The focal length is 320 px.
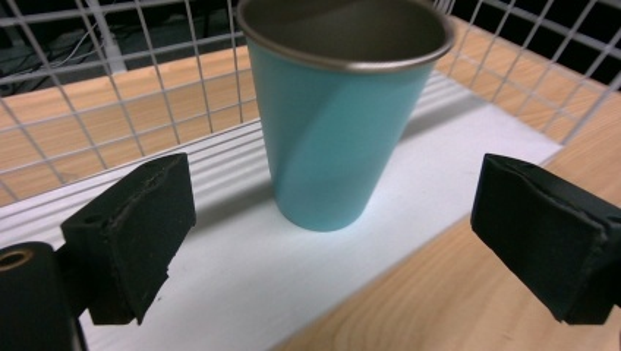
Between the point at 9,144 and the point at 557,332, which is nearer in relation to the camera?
the point at 557,332

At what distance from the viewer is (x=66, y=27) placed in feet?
5.037

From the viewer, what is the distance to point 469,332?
6.79 inches

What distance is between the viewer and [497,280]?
0.640 ft

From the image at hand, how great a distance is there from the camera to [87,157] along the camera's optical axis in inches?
9.61

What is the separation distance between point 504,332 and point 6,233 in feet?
0.977

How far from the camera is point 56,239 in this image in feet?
0.632

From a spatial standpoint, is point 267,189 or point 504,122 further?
point 504,122

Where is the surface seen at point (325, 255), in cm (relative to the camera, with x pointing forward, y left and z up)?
(19.2, -0.9, -4.8)

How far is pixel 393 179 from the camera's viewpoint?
0.787 ft

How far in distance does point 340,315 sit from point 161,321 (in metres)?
0.094

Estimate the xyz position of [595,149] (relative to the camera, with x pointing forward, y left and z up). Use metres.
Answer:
(0.296, -0.267, 0.024)

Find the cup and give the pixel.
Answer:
[337,125]

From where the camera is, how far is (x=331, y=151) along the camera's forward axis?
0.459ft

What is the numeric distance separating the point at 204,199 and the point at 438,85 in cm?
27.0

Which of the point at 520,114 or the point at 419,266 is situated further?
the point at 520,114

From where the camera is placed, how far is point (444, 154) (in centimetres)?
26.4

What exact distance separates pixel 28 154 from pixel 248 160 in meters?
0.170
